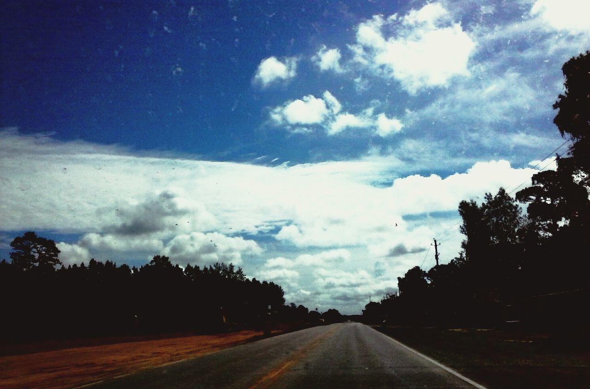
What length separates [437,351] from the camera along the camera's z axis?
19312mm

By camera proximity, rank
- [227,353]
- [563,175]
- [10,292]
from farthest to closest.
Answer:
[10,292], [563,175], [227,353]

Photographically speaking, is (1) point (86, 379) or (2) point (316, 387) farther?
(1) point (86, 379)

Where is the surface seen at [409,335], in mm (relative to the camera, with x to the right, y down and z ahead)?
(9394, 11633, 36312)

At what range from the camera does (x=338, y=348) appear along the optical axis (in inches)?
906

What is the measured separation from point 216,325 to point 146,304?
13885 mm

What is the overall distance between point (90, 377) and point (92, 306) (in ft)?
161

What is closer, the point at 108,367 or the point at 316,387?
the point at 316,387

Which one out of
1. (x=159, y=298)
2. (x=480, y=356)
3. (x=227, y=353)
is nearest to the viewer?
(x=480, y=356)

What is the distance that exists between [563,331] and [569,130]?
13.9 m

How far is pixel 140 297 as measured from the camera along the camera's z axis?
227ft

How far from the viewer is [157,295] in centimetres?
7281

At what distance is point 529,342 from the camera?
23.2m

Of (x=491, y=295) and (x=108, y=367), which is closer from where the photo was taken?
(x=108, y=367)

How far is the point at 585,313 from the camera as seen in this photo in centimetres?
3083

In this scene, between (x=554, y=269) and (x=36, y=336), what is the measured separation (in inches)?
2270

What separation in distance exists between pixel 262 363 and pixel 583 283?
42.9m

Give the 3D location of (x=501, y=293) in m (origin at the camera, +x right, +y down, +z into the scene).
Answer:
(26.53, 12.75, 56.59)

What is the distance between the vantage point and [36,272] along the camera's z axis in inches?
2975

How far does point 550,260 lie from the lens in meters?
47.5

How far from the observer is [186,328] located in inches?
2778

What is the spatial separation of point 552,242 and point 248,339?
3336 cm

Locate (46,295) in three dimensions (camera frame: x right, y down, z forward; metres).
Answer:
(-29.44, 12.00, 52.31)
